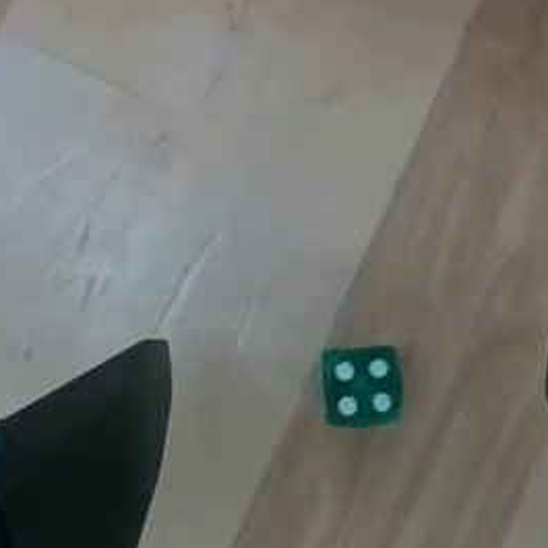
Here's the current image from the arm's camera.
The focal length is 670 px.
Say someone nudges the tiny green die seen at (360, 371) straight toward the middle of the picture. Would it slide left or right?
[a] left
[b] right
a

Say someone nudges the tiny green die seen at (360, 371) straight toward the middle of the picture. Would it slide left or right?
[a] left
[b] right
a

